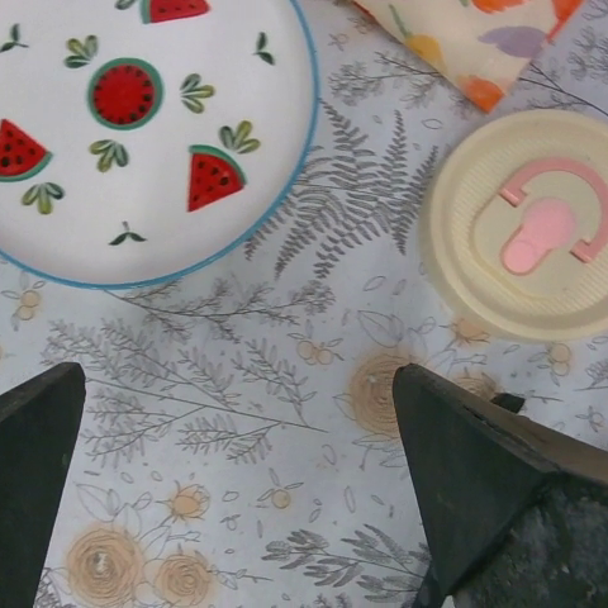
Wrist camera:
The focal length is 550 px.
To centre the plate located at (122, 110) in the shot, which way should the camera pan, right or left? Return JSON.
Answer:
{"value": "left"}
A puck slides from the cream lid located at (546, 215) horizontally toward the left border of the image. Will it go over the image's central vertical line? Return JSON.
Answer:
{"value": "yes"}
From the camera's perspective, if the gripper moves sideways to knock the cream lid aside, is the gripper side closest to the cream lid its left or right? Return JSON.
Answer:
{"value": "right"}
